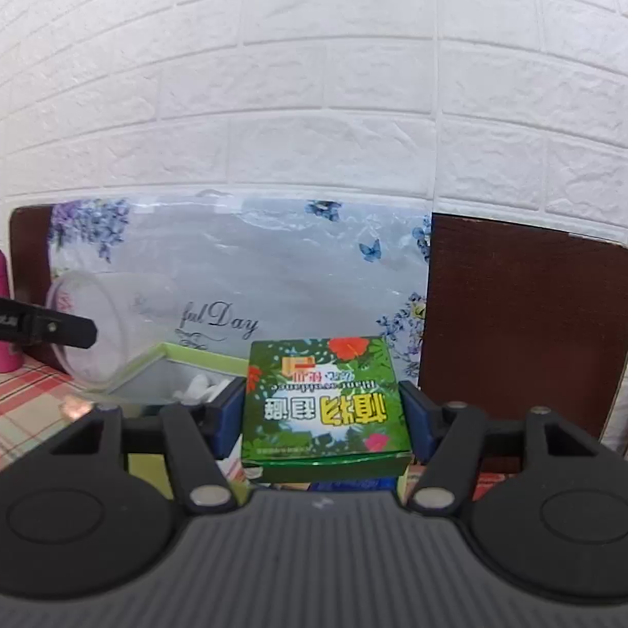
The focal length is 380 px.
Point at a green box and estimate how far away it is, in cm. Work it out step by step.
Position in the image: (321, 409)
Endpoints: (244, 413), (401, 406)
Size in pixels = sqrt((401 - 244)^2 + (413 - 406)^2) = 157 px
True size: about 5.2 cm
Depth = focal length * true size / size in pixels = 380 * 5.2 / 157 = 12.6 cm
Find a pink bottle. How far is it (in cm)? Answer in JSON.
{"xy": [8, 358], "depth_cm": 45.9}
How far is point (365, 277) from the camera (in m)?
0.33
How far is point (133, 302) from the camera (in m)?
0.41
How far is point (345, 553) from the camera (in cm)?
4.4
